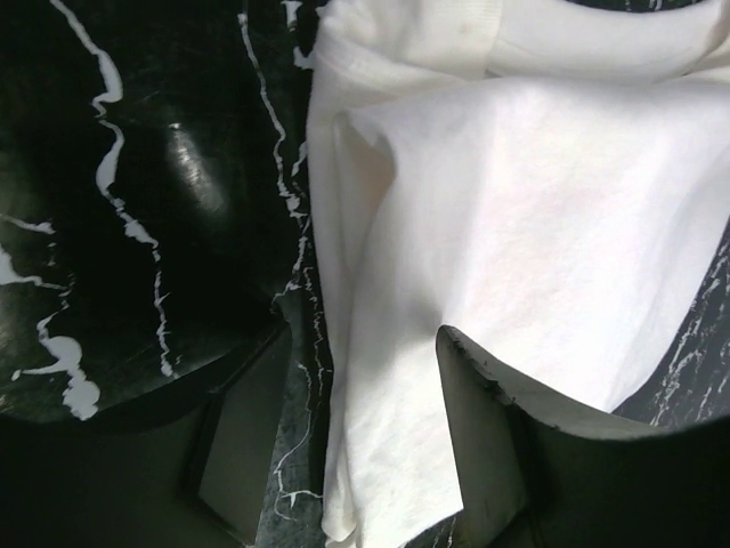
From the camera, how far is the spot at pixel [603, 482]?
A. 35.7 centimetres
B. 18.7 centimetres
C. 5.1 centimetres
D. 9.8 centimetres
C
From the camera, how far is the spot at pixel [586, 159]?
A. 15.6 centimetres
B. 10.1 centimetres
A
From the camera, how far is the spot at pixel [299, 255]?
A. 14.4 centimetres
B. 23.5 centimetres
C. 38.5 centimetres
A
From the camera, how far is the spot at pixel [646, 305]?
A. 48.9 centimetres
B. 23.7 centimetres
B
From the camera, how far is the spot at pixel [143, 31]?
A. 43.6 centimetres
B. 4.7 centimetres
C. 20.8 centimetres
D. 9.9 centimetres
D
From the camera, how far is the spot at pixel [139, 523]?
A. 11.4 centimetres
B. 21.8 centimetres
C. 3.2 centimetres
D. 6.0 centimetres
D
